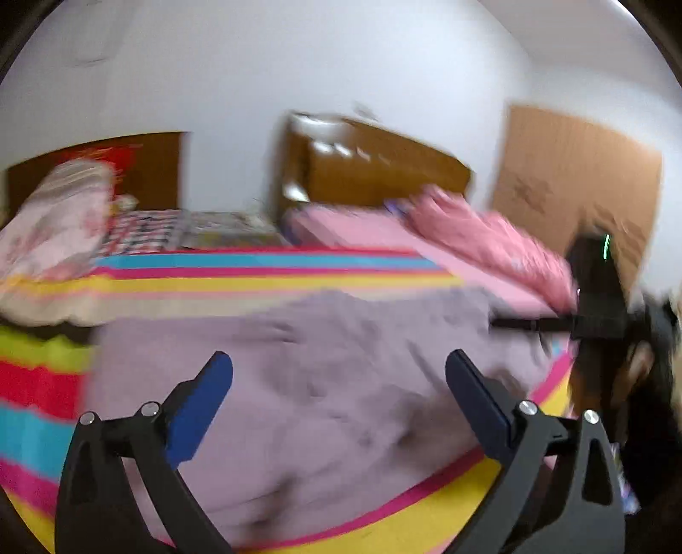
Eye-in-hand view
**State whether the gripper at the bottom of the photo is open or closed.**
Open

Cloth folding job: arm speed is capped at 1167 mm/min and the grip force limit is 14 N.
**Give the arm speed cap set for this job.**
1167 mm/min

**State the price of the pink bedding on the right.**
Can't tell from the photo

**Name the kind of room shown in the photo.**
A bedroom

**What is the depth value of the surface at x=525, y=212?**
Approx. 2.14 meters.

